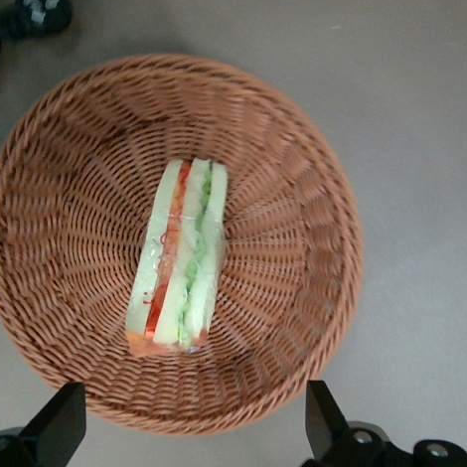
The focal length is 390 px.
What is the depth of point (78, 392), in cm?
13.4
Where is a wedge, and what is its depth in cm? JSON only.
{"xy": [179, 259], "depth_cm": 27.1}
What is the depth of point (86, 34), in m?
0.319
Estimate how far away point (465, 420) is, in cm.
35.0
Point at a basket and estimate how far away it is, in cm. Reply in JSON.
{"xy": [68, 189], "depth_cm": 32.5}
